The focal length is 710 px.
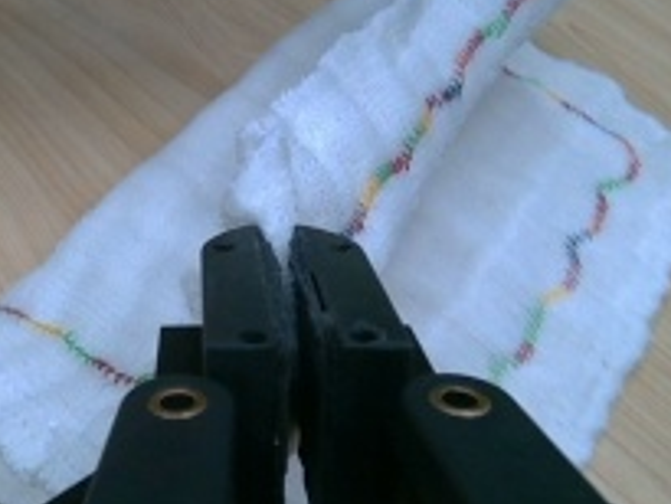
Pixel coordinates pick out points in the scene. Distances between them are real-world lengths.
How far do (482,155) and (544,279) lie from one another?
0.176ft

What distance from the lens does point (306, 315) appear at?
0.09 metres

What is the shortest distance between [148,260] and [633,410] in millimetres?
146

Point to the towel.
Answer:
(440,171)

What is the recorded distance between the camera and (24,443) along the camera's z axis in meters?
0.15

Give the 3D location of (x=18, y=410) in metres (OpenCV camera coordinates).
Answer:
(-0.075, 0.038, 0.159)

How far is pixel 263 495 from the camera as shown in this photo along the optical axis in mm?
79

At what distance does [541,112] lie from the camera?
0.29 metres

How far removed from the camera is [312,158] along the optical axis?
0.17 metres

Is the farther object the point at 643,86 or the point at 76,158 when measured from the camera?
the point at 643,86

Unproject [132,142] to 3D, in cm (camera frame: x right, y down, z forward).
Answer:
(-6.8, -3.7, 23.0)

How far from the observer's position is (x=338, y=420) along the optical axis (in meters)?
0.08

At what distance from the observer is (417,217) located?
0.798 feet

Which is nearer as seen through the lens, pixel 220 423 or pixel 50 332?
pixel 220 423

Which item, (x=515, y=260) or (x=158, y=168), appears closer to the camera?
(x=158, y=168)

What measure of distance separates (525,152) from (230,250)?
19.1cm

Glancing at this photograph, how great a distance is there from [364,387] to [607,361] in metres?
0.17

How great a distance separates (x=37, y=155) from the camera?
8.49 inches
